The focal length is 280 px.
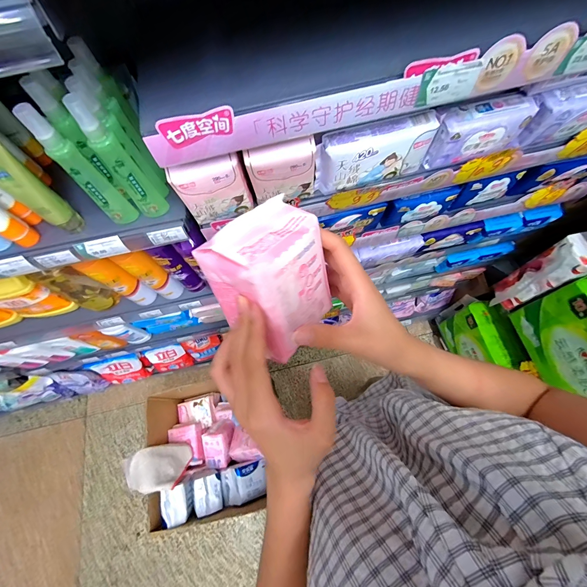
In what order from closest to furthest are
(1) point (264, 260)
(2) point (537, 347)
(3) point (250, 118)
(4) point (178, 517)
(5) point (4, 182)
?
(1) point (264, 260) → (3) point (250, 118) → (5) point (4, 182) → (4) point (178, 517) → (2) point (537, 347)

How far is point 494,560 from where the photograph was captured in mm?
156

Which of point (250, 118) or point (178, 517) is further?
point (178, 517)

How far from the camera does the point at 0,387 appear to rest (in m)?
1.14

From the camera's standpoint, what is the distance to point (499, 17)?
0.71 metres

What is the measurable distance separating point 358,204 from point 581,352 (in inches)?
29.35

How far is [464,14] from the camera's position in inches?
29.04

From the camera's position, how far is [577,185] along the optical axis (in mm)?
691

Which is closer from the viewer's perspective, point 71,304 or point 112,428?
point 71,304

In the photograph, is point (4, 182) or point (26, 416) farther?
point (26, 416)

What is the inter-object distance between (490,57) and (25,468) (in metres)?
2.12

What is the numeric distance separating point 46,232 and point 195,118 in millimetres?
355

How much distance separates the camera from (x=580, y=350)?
0.74 meters

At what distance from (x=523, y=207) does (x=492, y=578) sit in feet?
2.71

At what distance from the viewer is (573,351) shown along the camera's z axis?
0.76m

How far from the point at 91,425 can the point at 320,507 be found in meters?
1.63

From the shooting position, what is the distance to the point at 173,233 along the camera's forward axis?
1.572ft

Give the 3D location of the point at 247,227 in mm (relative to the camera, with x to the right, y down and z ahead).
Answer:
(-35, -50, 215)

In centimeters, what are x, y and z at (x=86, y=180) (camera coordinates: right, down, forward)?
(-28.0, -15.3, 38.2)

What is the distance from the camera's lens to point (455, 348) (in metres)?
1.29

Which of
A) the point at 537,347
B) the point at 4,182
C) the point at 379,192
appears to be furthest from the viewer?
the point at 537,347

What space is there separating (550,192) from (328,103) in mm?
697

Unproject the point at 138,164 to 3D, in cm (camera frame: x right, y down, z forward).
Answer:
(-22.4, -18.7, 40.8)
